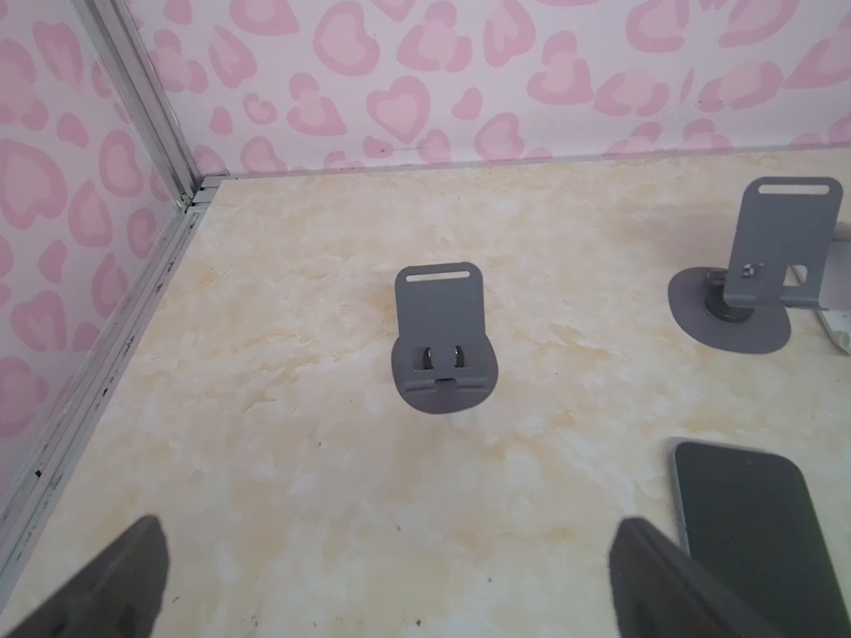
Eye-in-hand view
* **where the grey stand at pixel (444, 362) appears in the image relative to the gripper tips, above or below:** Above.
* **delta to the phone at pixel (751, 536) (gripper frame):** 20.8 cm right, 15.9 cm down and 11.4 cm forward.
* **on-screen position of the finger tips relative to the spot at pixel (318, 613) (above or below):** Above.
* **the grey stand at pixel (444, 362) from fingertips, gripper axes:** 3.8 cm right, 10.8 cm down and 20.1 cm forward.
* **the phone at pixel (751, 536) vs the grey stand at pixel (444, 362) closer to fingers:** The grey stand.
